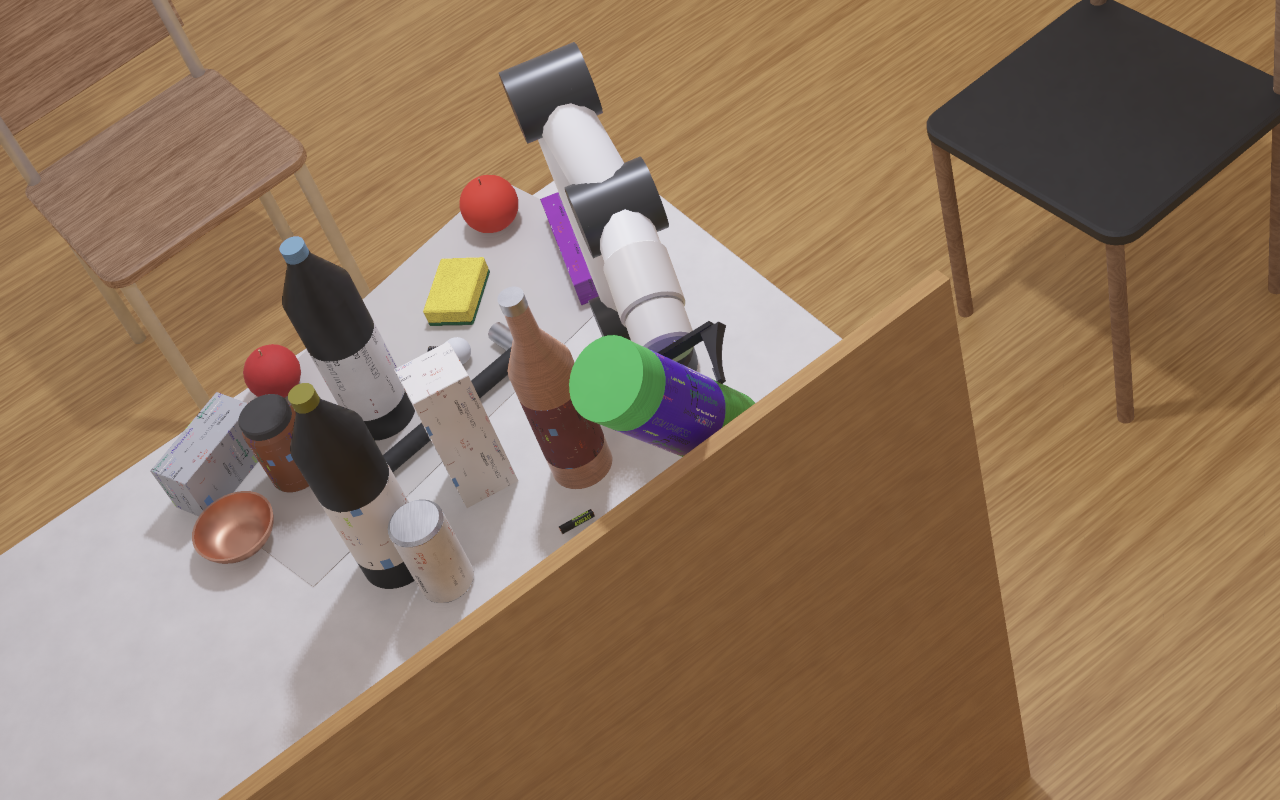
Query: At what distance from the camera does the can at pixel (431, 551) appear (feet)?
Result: 6.7 ft
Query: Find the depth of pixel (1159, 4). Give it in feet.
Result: 12.2 ft
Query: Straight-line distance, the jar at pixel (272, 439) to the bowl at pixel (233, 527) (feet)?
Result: 0.5 ft
